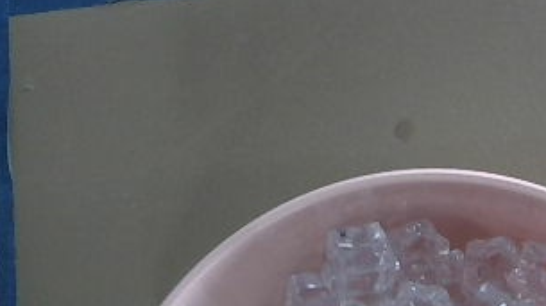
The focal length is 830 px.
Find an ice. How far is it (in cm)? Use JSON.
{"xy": [362, 267], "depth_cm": 29.0}
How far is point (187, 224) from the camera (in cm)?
34.6
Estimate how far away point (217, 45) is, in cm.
35.4
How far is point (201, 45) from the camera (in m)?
0.354
